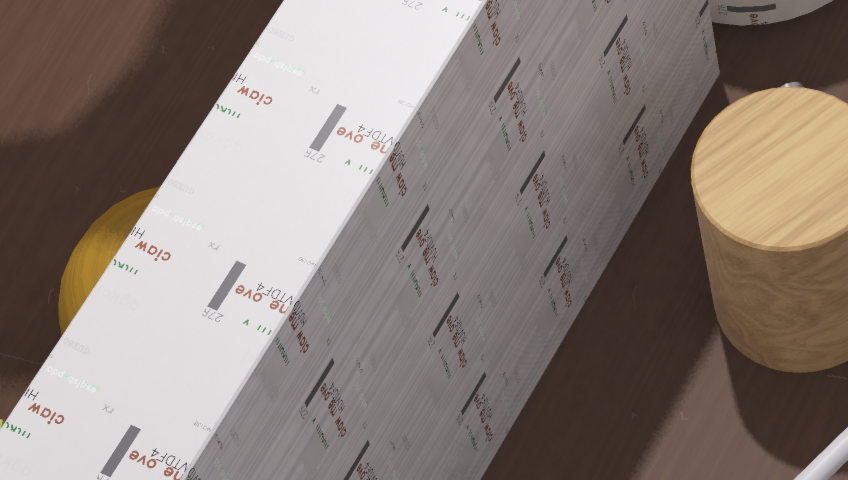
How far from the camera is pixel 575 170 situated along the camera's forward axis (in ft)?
2.95

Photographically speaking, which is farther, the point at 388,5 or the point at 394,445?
the point at 394,445

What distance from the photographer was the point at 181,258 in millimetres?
769

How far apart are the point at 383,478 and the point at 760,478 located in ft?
0.42

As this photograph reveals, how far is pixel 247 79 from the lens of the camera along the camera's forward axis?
79.2 cm

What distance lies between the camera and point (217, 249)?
76.8cm

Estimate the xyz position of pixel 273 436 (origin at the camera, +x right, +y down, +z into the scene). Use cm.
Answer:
(-3.9, 5.0, 77.7)

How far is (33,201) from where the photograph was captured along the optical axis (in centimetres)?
100.7

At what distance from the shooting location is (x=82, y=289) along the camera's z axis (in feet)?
2.99

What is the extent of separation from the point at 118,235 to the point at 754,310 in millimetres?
192

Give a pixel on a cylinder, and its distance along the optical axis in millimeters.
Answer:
[778,225], 864 millimeters

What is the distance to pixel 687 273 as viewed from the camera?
95.3cm

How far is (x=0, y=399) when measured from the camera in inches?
38.29

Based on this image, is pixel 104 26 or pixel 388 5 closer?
pixel 388 5

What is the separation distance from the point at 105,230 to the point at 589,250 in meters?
0.15

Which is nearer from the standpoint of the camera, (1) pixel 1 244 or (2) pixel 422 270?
(2) pixel 422 270

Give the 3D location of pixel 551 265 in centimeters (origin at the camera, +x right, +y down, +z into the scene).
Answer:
(3.8, 0.8, 91.3)

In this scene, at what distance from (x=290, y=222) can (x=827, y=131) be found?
0.614 feet
